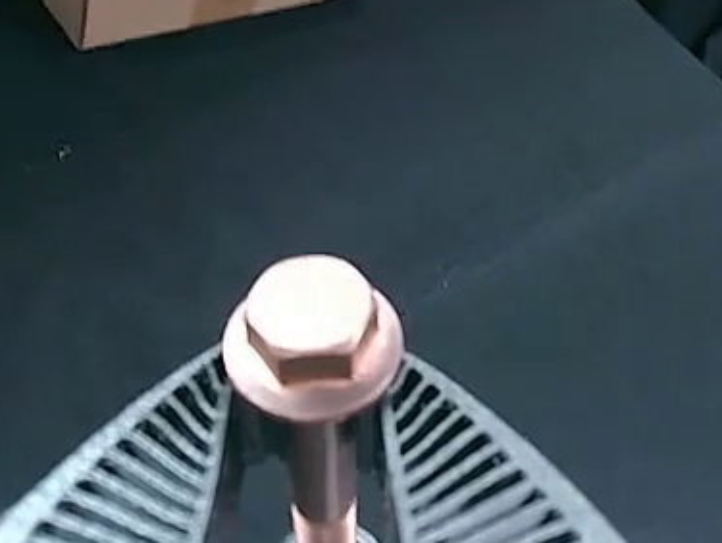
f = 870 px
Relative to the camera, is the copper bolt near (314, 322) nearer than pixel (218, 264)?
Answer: yes
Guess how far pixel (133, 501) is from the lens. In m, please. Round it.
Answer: 0.09
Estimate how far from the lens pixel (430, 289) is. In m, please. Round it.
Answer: 0.39
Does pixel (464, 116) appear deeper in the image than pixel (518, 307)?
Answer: yes
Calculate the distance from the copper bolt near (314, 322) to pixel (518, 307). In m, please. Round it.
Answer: 0.30
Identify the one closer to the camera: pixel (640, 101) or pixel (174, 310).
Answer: pixel (174, 310)
